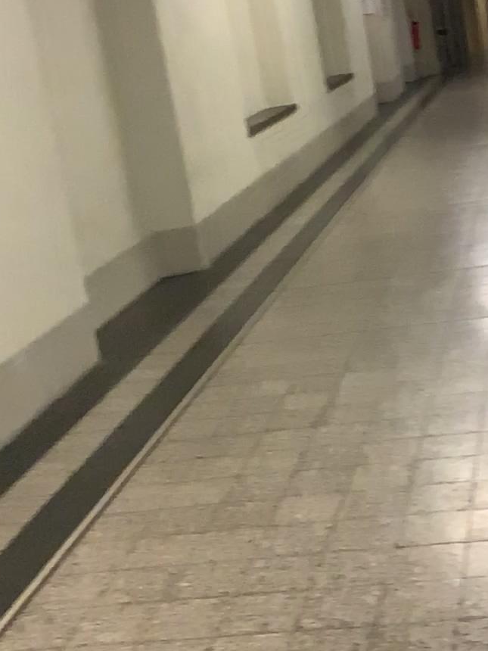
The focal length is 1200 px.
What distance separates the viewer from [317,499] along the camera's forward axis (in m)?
3.77

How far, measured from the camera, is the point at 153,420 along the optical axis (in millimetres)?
4819

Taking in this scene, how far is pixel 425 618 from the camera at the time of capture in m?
2.96

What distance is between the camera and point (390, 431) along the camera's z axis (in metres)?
4.20

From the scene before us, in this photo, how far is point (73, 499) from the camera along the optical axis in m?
4.16

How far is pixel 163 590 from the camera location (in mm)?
3371

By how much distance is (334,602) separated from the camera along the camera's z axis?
123 inches
